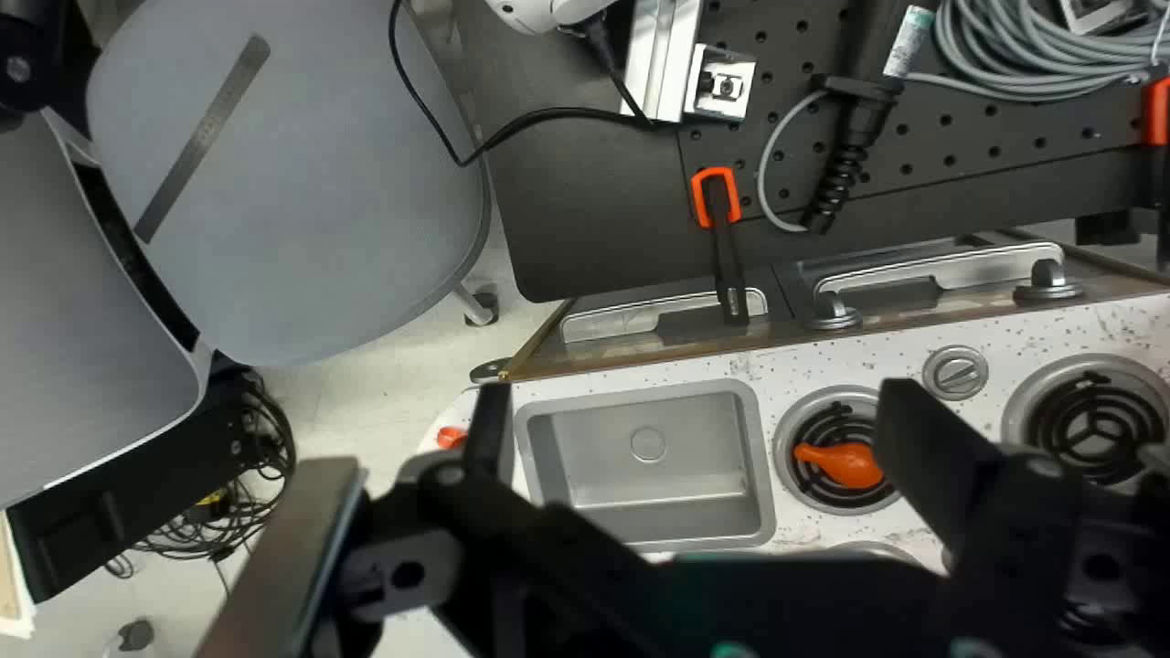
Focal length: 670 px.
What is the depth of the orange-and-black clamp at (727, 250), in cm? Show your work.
Actual span ~ 10.7 cm
Edges: (709, 168), (744, 324)
Span in pixels = sqrt((744 - 709)**2 + (324 - 168)**2) = 160 px
Depth = focal length * actual span / span in pixels = 670 * 10.7 / 160 = 44.8 cm
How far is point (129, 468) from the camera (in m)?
1.115
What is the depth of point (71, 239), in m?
0.807
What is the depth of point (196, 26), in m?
0.761
